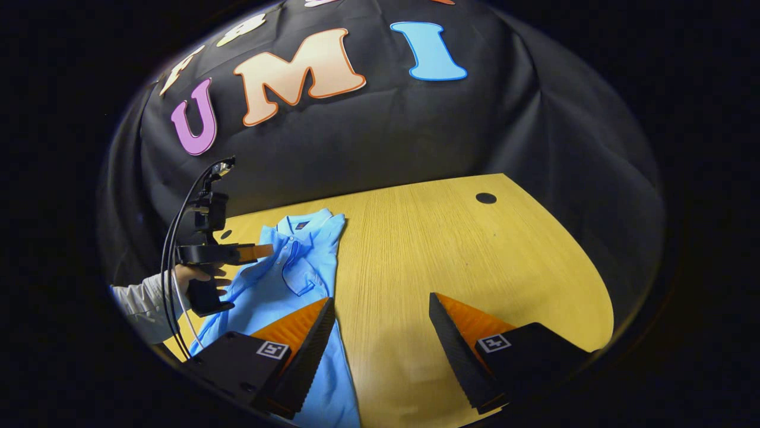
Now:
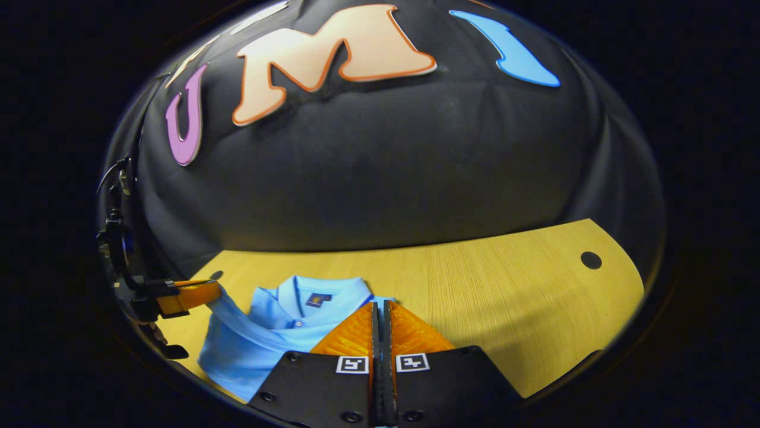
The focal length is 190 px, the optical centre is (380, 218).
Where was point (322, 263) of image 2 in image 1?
[304, 208]
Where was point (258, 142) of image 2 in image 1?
[262, 136]
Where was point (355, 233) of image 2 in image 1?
[324, 187]
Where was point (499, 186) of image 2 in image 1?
[409, 152]
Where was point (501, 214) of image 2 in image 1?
[415, 169]
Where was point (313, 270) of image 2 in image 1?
[299, 211]
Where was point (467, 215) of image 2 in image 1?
[390, 171]
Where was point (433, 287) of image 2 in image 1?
[367, 210]
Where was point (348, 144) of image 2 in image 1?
[316, 135]
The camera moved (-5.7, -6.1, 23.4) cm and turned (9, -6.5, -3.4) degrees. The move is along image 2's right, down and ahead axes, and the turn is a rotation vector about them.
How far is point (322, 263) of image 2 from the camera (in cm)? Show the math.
Same point in image 1: (304, 208)
Lens distortion: too large to triangulate
Depth by eye ≈ 36.4 cm
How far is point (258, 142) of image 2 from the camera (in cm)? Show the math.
Same point in image 1: (262, 136)
Lens distortion: too large to triangulate
Depth by eye ≈ 26.8 cm
